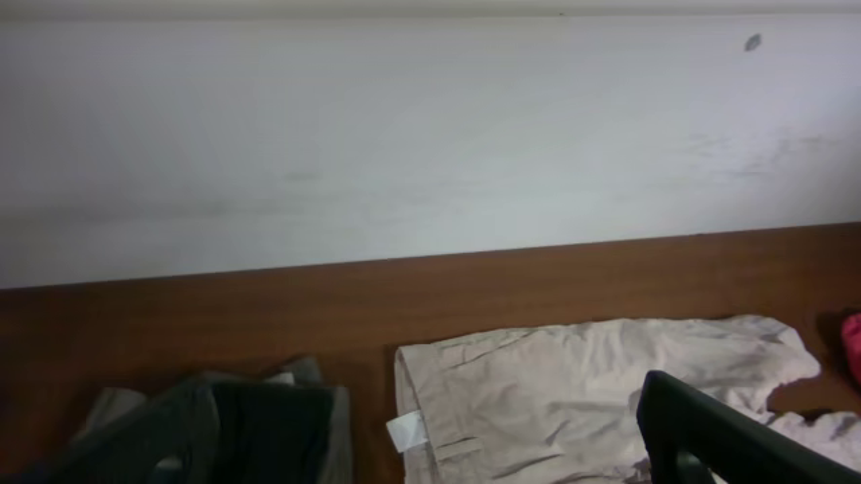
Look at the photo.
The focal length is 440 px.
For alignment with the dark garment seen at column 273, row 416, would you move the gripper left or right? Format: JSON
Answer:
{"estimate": "left"}
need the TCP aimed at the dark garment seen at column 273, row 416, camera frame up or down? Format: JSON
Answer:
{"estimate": "down"}
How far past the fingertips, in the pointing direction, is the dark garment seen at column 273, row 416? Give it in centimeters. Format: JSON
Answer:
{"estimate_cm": 24.3}
